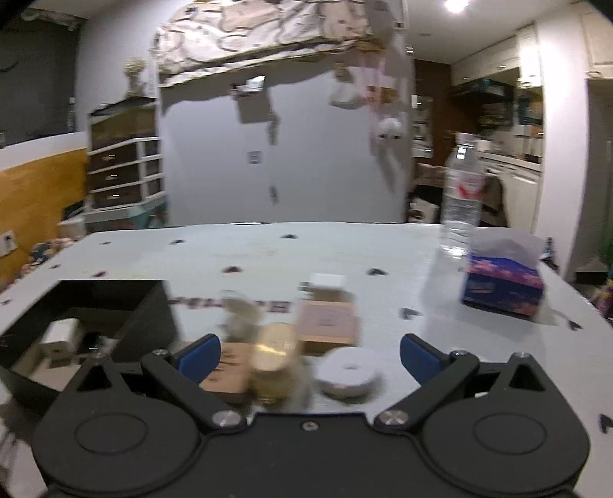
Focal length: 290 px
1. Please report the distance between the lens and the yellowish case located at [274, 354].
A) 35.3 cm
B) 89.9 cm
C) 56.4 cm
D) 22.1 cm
D
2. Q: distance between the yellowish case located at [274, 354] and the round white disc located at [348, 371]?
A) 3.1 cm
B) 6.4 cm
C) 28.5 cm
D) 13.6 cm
B
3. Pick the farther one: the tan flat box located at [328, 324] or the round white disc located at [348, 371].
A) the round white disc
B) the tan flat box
B
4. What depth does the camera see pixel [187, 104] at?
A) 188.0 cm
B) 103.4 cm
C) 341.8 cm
B
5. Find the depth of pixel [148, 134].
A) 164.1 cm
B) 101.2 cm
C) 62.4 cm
B
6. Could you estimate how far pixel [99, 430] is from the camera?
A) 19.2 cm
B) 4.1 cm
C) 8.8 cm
B
